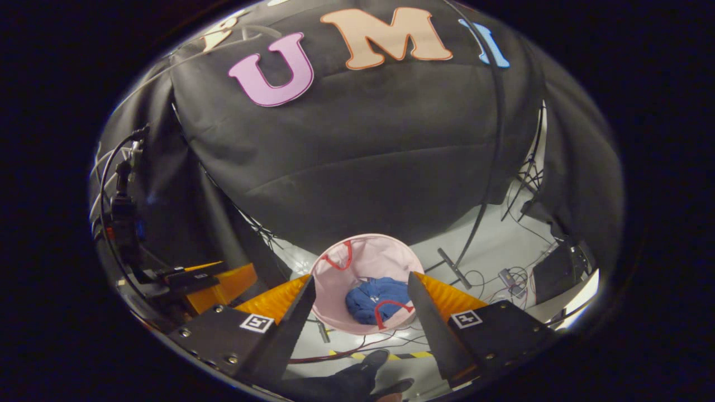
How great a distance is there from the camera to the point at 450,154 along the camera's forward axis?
59.8cm

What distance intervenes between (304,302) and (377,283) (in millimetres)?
722

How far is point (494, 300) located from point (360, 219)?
93.0 cm

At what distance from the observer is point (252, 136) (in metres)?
0.52

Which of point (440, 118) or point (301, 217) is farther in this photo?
point (301, 217)

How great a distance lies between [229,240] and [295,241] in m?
0.38

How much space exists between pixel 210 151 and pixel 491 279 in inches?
62.08

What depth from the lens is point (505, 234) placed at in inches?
33.36

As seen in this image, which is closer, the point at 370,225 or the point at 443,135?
the point at 443,135

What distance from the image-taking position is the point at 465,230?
1.01 meters

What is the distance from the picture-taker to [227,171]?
1.926 feet

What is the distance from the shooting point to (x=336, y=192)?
2.340 feet

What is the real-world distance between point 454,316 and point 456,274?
3.240 ft

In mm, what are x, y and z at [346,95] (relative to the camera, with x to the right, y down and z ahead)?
(-41, -388, 456)

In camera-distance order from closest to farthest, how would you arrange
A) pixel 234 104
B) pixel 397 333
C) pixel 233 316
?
pixel 233 316 → pixel 234 104 → pixel 397 333

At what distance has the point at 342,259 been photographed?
64.8 centimetres

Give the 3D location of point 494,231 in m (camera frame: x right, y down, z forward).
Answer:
(0.867, 0.189, 0.896)

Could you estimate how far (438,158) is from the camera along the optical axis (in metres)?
0.61

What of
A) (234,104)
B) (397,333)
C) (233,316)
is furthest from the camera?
(397,333)

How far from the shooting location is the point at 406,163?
0.63m

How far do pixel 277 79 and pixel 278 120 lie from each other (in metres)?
0.17

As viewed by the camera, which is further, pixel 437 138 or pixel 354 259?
pixel 354 259

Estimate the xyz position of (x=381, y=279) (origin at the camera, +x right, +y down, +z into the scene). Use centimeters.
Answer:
(10.0, 38.1, 74.7)
